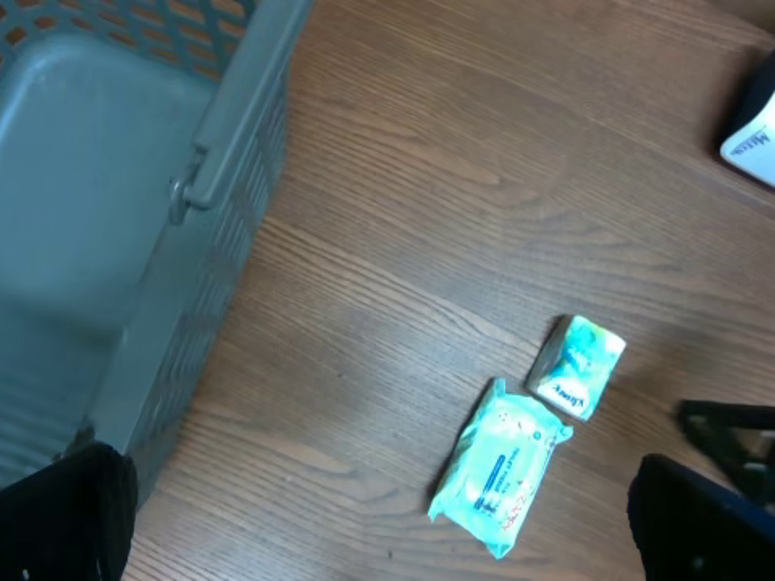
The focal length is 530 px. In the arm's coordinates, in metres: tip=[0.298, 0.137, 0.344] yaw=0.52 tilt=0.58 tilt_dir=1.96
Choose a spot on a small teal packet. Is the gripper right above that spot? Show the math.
Small teal packet: at (514, 433)
Spot straight below the gripper: (340, 381)
Error right in the picture ≈ 0.141 m
Error up in the picture ≈ -0.041 m
Picture right, in the arm's axes = (cos(yaw), sin(yaw)) = (cos(0.52), sin(0.52)) = (0.868, 0.497)
Picture up, in the arm's axes = (-sin(yaw), cos(yaw)) = (-0.497, 0.868)
Move = error right * picture right + error up * picture up = 0.141 * (0.868, 0.497) + (-0.041) * (-0.497, 0.868) = (0.143, 0.034) m
Target = tip + move = (0.298, 0.137) + (0.143, 0.034) = (0.441, 0.171) m
Length of the move = sqrt(0.143^2 + 0.034^2) = 0.147 m
Lined up (within 0.02 m)? 0.147 >= 0.02, so no
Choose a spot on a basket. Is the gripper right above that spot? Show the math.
Basket: at (73, 120)
Spot straight below the gripper: (340, 381)
Error right in the picture ≈ -0.222 m
Error up in the picture ≈ 0.209 m
Picture right, in the arm's axes = (cos(yaw), sin(yaw)) = (cos(0.52), sin(0.52)) = (0.868, 0.497)
Picture up, in the arm's axes = (-sin(yaw), cos(yaw)) = (-0.497, 0.868)
Move = error right * picture right + error up * picture up = -0.222 * (0.868, 0.497) + 0.209 * (-0.497, 0.868) = (-0.297, 0.071) m
Target = tip + move = (0.298, 0.137) + (-0.297, 0.071) = (0.001, 0.208) m
Length of the move = sqrt((-0.297)^2 + 0.071^2) = 0.305 m
Lined up (within 0.02 m)? 0.305 >= 0.02, so no
